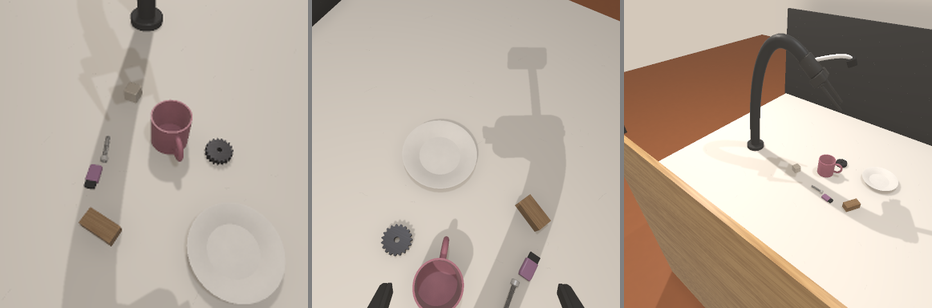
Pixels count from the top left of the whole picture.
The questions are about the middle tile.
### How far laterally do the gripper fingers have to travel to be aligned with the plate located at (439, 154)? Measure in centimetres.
6.1 cm to the left

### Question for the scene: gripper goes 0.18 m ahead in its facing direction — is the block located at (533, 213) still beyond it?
Yes

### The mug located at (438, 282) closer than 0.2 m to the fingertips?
No

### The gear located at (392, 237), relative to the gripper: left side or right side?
Left

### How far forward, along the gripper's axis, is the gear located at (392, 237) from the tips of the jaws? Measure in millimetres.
268 mm

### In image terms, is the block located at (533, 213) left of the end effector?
No

